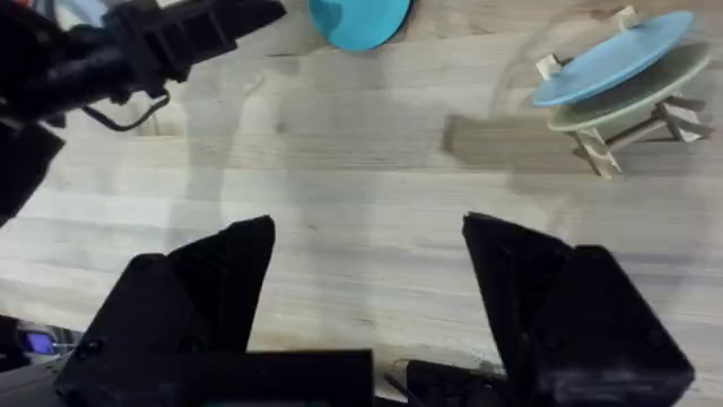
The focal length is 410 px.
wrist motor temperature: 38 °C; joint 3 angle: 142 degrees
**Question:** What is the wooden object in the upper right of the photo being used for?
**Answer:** It is a rack holding plates upright.

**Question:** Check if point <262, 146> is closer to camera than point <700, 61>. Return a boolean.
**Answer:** false

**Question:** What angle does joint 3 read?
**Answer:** 142 degrees

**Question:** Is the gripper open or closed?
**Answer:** The gripper is open, with a wide gap between its fingers.

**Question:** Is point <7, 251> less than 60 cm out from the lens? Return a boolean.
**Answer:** false

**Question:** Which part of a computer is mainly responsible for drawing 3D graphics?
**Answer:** The graphics card, or GPU

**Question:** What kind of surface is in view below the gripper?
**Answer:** It is a pale, wood-grained surface.

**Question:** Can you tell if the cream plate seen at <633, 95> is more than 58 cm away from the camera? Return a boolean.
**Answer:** false

